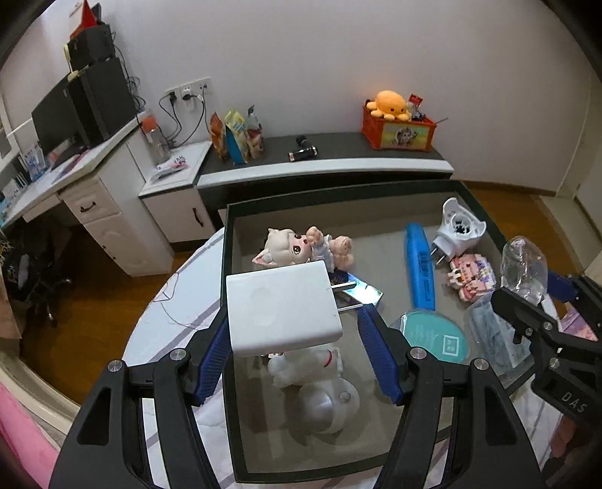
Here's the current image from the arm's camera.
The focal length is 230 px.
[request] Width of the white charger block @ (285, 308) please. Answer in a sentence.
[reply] The physical width of the white charger block @ (285, 308) comes out to 48 mm.
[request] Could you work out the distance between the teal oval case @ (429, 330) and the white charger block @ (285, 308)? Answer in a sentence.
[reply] The teal oval case @ (429, 330) and the white charger block @ (285, 308) sit about 120 mm from each other.
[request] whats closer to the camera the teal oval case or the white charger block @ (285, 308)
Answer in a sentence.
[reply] Of the teal oval case and the white charger block @ (285, 308), nearest the camera position is the white charger block.
